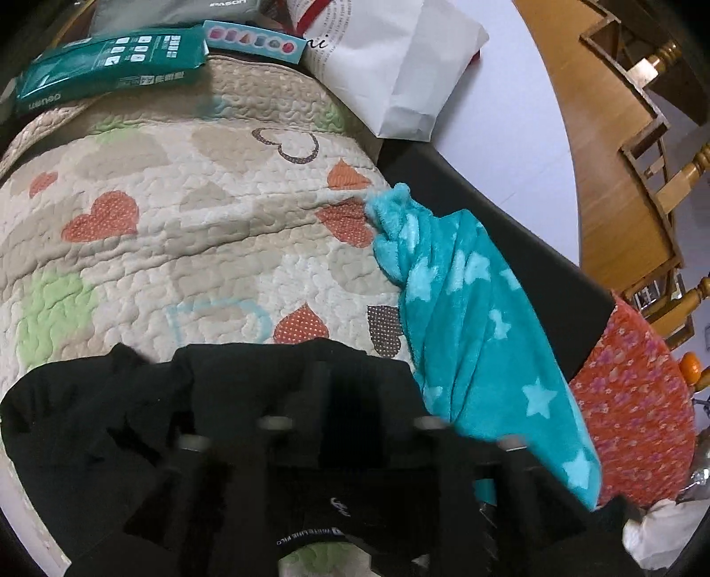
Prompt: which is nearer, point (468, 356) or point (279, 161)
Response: Point (468, 356).

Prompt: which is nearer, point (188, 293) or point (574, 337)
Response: Point (188, 293).

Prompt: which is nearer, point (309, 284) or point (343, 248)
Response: Point (309, 284).

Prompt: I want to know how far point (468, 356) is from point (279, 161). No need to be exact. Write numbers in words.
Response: Three hundred sixty millimetres.

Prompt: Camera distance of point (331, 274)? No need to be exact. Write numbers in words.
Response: Three hundred thirty millimetres.

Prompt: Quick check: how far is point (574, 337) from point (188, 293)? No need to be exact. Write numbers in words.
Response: Five hundred seventy-seven millimetres.

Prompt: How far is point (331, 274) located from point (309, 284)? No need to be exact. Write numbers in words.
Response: Thirty-four millimetres.

